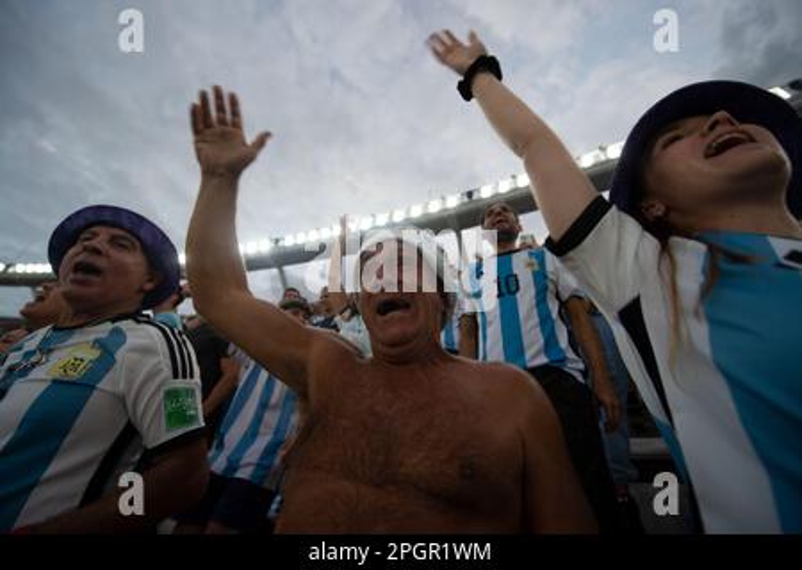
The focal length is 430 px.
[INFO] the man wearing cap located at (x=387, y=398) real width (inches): 18.3
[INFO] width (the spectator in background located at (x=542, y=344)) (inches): 16.4
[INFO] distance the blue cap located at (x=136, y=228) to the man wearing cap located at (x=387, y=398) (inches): 31.2
